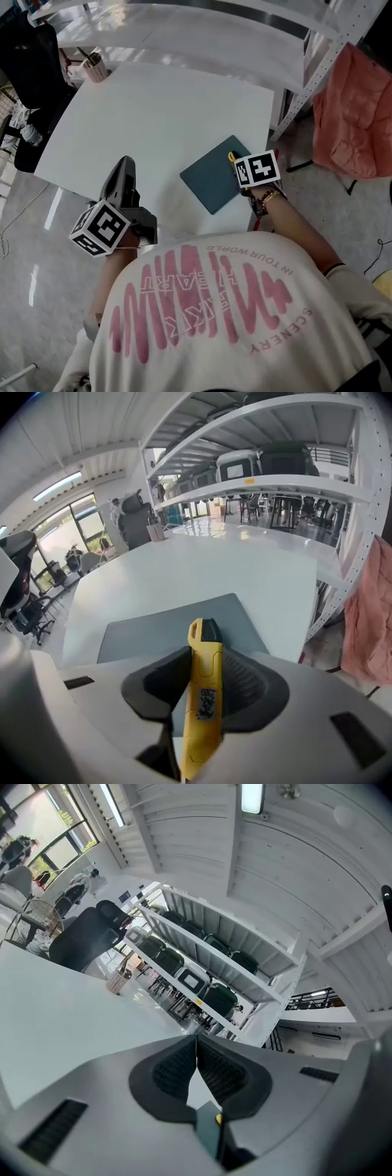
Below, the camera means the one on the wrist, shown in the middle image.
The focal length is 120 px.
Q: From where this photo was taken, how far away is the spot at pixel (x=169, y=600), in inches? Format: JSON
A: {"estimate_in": 9.6}
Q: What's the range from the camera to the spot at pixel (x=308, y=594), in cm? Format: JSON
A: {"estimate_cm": 16.8}
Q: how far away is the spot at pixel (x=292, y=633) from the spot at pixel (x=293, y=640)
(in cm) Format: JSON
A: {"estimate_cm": 1.3}
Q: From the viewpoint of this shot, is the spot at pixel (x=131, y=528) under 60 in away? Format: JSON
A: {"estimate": true}
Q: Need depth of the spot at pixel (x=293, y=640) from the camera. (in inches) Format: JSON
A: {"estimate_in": 4.7}
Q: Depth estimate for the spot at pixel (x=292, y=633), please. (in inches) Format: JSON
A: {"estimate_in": 5.0}
